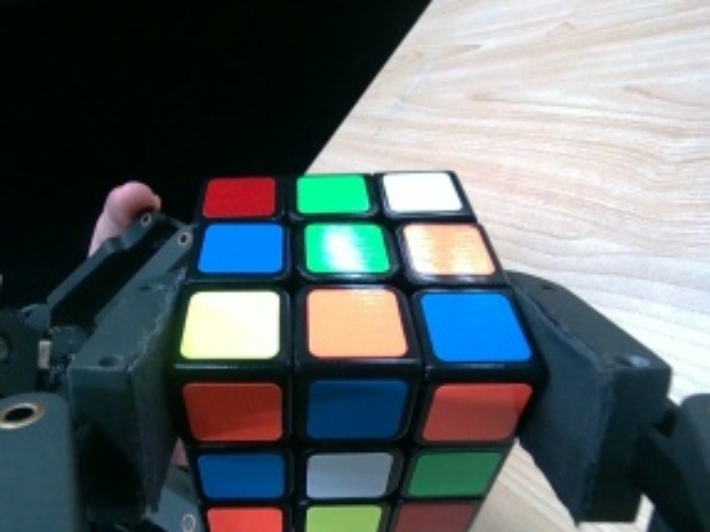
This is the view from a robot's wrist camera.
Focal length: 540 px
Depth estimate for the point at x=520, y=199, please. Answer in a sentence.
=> The camera sees the point at x=520, y=199 at a depth of 320 millimeters.
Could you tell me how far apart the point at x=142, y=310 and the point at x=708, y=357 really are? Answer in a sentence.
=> The vector from the point at x=142, y=310 to the point at x=708, y=357 has a length of 209 millimeters.
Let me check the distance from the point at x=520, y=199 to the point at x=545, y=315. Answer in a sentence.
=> As the crow flies, the point at x=520, y=199 to the point at x=545, y=315 is 246 millimeters.
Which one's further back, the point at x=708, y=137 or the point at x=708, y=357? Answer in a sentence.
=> Looking at the point at x=708, y=137 and the point at x=708, y=357, the one further back is the point at x=708, y=137.
